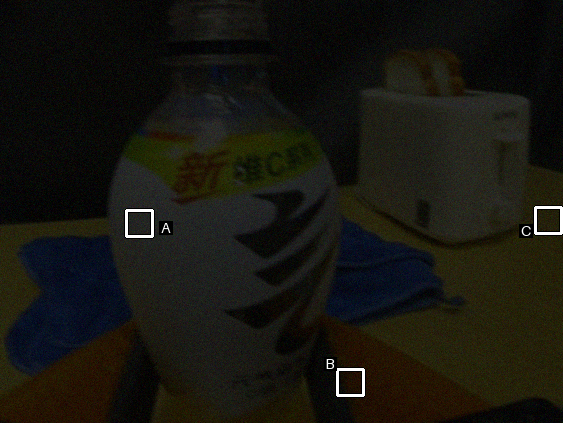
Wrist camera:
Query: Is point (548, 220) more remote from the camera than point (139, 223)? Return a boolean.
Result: true
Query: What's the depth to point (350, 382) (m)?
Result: Judging by eye, point (350, 382) is 0.113 m from the camera.
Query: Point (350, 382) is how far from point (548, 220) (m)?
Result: Taking depth into account, point (548, 220) and point (350, 382) are 0.495 m apart.
